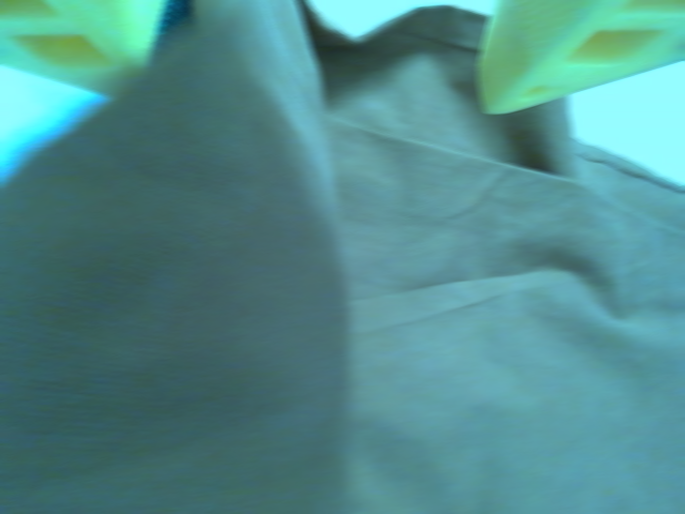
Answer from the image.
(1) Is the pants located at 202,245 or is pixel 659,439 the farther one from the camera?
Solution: pixel 659,439
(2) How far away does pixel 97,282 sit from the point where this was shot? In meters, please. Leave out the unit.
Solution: 0.148
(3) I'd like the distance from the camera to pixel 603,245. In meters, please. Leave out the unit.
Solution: 0.235
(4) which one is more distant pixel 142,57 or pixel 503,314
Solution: pixel 503,314
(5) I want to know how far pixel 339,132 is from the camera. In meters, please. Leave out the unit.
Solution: 0.217
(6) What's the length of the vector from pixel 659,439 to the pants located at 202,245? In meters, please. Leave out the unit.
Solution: 0.237
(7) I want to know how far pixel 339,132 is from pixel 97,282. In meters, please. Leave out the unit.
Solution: 0.132
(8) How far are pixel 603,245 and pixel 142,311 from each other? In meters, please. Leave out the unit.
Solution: 0.235
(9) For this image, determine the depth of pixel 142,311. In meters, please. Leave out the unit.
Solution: 0.151
